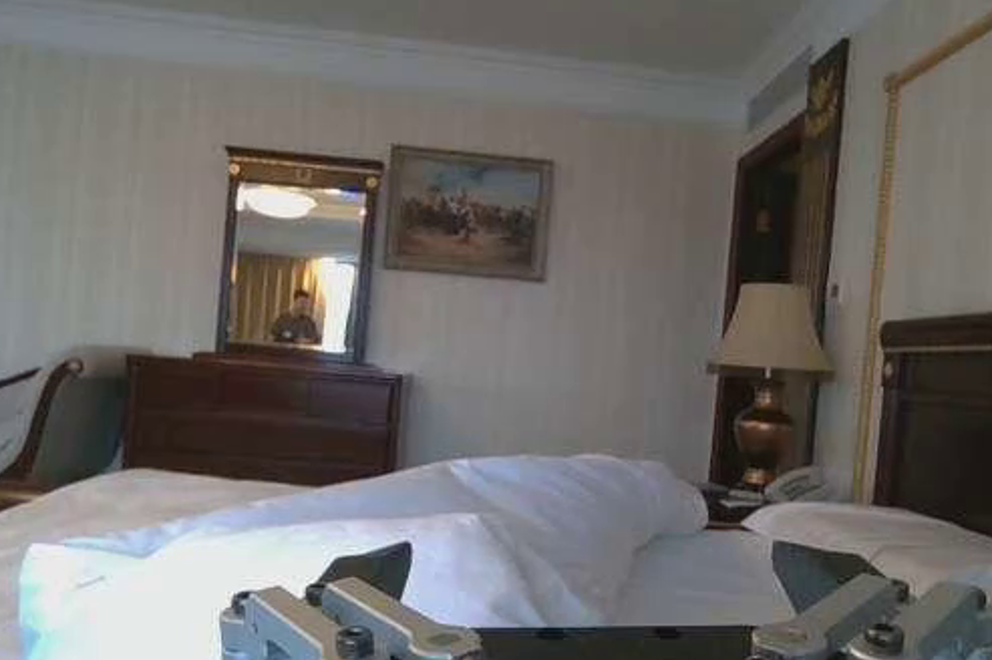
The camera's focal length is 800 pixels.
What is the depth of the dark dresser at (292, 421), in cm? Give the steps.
Real span ≈ 108.4 cm
Opposite edges: (128, 409), (397, 429)
Apparent span = √((397 − 128)² + (429 − 409)²) = 270 px
Distance from the camera = focal length × real span ÷ apparent span = 800 × 108.4 ÷ 270 = 321.2 cm
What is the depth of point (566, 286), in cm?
384.2
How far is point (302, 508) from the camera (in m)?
0.821
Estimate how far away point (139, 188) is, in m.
3.623
